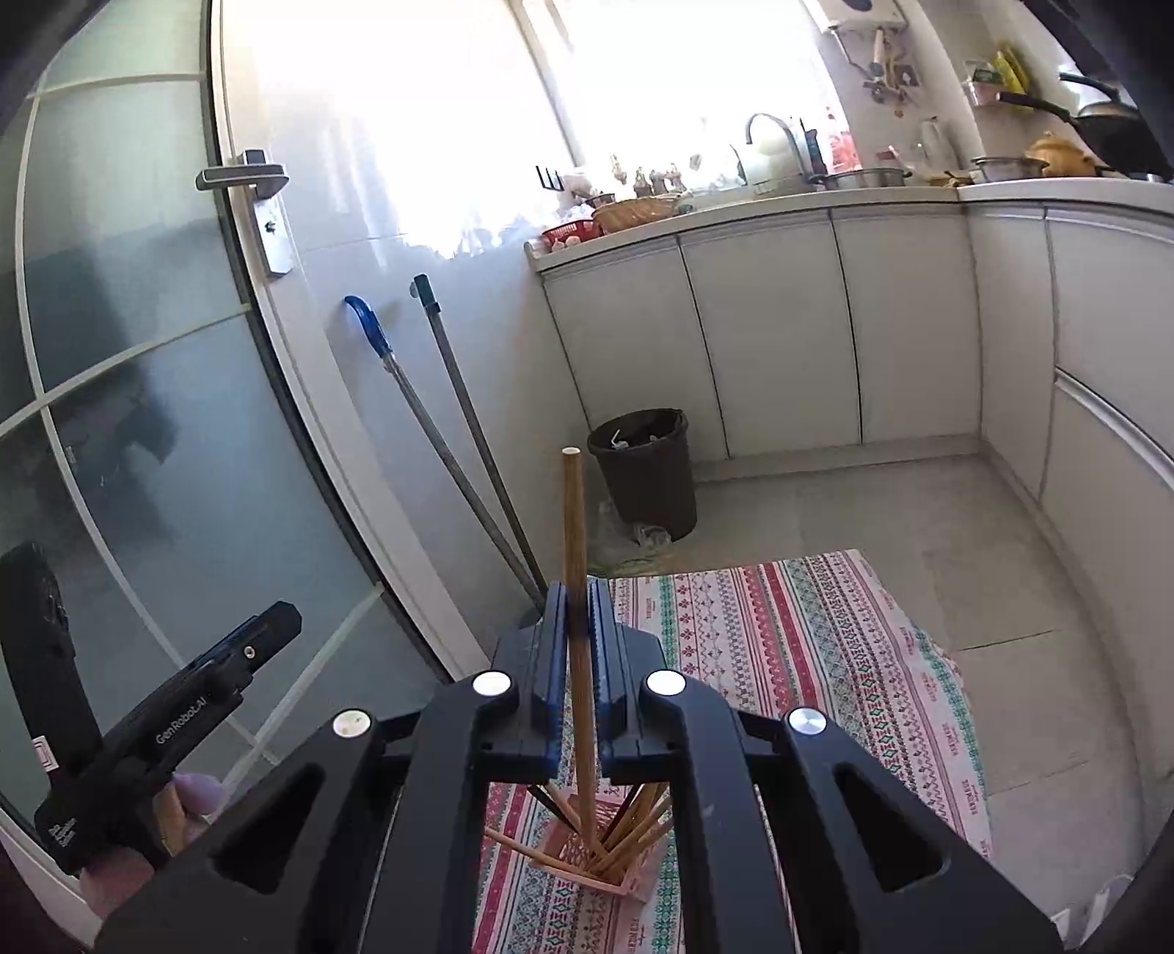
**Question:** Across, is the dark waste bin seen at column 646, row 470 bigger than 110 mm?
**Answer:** yep

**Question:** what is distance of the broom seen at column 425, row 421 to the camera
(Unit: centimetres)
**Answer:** About 66.3 cm from the camera.

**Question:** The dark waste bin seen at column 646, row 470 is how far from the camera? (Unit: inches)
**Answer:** I'd estimate 41.5 in.

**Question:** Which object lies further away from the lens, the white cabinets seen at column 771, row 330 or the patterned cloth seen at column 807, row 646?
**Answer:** The white cabinets, by depth.

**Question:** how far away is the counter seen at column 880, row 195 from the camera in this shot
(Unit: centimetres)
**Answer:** Approximately 73.5 cm.

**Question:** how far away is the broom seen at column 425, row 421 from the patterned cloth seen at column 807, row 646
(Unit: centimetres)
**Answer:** That's roughly 61.0 cm.

